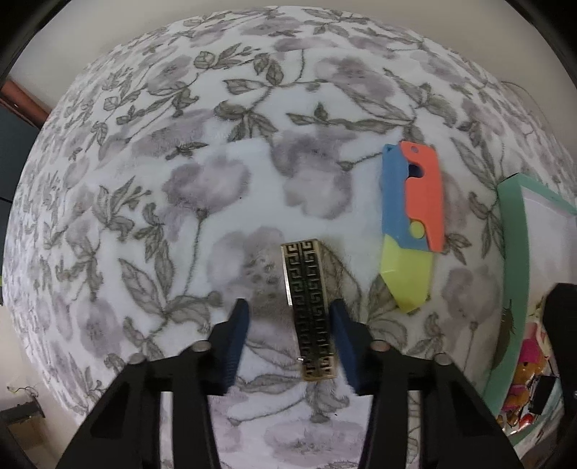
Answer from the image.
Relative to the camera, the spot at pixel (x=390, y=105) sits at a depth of 14.2 cm.
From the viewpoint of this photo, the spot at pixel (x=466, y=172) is 13.2 cm away.
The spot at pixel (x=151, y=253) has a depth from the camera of 14.0 cm.
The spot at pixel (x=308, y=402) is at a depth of 12.1 cm.
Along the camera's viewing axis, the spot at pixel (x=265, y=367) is 12.6 cm out.
